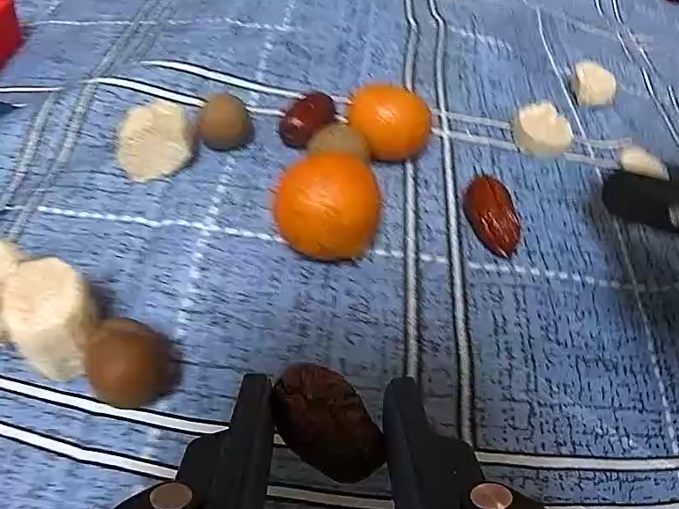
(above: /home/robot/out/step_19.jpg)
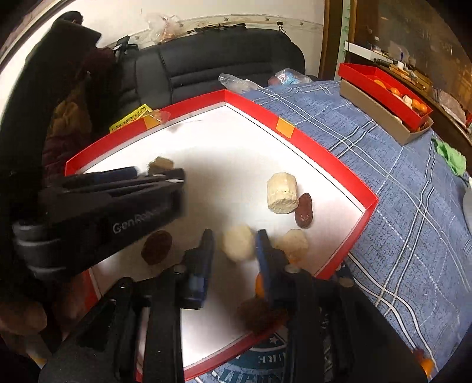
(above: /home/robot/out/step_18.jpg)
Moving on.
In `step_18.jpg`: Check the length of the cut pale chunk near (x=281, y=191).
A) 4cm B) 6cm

A)

